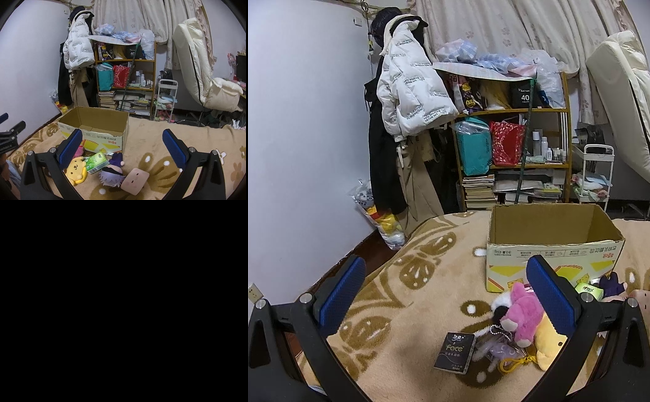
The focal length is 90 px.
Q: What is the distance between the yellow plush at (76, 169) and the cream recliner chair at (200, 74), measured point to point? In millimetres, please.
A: 883
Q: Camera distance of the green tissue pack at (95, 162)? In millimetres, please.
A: 234
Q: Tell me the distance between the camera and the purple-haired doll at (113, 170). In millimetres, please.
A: 207
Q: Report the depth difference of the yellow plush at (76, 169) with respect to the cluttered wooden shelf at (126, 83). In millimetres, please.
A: -857
